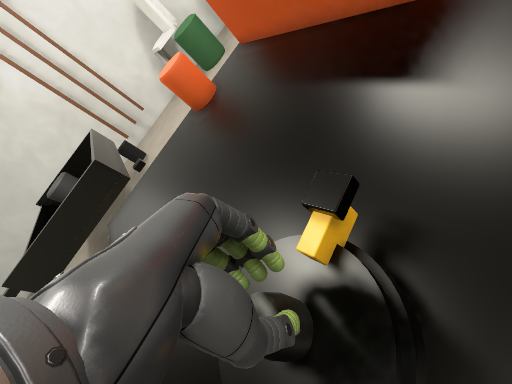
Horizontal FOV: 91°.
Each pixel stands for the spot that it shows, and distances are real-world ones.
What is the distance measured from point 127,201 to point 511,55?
85.0cm

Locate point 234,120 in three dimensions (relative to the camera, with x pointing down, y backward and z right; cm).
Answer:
(-16.1, -57.0, -4.9)

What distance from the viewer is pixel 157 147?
146.11 inches

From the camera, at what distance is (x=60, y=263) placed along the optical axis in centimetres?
209.1

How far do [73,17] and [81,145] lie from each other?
188.6 centimetres

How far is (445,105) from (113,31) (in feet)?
15.936

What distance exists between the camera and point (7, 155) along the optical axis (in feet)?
12.021

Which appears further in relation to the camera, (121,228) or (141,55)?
(141,55)

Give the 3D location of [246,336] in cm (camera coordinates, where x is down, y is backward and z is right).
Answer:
(6.0, -10.4, -0.4)

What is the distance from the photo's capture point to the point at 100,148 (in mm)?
2486

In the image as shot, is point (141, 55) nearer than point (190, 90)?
No

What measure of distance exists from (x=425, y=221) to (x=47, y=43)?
4917 millimetres

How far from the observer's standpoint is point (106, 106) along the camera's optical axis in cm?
408.9

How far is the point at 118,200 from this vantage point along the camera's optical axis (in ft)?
12.130

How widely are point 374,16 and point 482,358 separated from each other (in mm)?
478

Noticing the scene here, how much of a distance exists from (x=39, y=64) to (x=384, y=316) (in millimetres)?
4930

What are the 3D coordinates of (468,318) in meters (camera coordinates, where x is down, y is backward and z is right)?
(0.090, -0.180, 0.152)

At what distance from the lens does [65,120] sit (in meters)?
3.876

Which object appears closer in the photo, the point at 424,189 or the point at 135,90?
the point at 424,189

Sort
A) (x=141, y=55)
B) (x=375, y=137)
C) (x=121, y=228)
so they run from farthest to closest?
(x=141, y=55) > (x=121, y=228) > (x=375, y=137)

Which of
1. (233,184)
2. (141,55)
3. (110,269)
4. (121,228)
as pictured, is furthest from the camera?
(141,55)

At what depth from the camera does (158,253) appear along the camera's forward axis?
0.287ft

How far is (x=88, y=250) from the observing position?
348.7 centimetres
